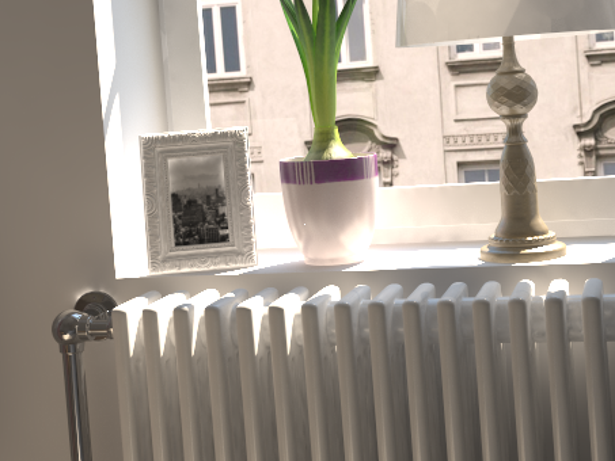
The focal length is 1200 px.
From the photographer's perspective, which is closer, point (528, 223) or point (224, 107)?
point (528, 223)

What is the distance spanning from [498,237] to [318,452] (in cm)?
42

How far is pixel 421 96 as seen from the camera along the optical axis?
2.00m

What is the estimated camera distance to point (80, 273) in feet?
6.35

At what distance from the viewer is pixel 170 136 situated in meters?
1.92

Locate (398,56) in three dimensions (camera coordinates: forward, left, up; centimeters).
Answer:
(200, -15, 29)

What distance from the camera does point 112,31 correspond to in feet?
6.32

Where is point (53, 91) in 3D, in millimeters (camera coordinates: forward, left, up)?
(1903, 405, 222)

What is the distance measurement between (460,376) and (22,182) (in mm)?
777

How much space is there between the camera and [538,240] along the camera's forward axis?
178 centimetres

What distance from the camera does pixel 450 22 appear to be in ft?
5.42

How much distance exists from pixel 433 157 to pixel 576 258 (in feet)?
1.13

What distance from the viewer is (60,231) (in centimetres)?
193

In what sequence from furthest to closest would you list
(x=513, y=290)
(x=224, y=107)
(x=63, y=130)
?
(x=224, y=107), (x=63, y=130), (x=513, y=290)

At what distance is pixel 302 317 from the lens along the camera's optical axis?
5.49ft

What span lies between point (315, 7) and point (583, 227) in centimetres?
57

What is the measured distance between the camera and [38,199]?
76.2 inches

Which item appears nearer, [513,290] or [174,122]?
[513,290]

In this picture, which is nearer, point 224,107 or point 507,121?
point 507,121

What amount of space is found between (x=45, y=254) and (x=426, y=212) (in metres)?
0.63

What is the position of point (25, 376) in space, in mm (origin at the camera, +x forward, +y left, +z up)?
(1987, 461, -236)

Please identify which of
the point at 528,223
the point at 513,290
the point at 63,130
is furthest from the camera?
the point at 63,130

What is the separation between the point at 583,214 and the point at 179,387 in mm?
709
